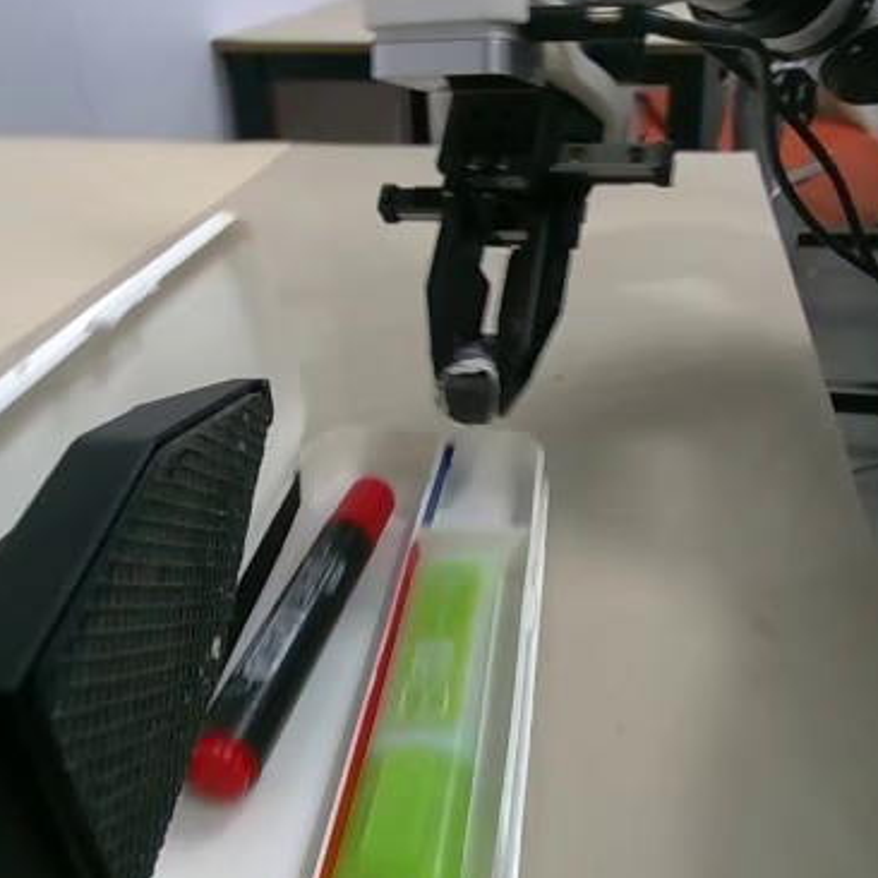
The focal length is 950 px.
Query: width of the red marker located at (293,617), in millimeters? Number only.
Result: 18
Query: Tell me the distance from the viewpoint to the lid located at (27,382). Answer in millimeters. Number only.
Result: 183
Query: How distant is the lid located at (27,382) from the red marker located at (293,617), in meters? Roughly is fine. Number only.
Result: 0.11
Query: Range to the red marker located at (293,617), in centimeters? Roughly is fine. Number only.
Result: 26
